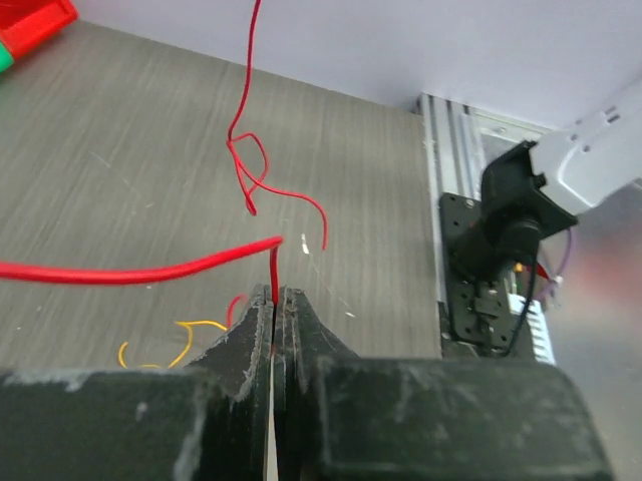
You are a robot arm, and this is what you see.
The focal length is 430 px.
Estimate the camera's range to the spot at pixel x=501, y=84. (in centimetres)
Close to 67.1 centimetres.
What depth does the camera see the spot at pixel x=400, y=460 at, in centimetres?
That's 3.1 centimetres.
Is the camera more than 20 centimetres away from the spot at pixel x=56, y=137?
yes
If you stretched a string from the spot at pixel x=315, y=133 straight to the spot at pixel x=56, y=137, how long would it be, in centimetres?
It comes to 30.8 centimetres.
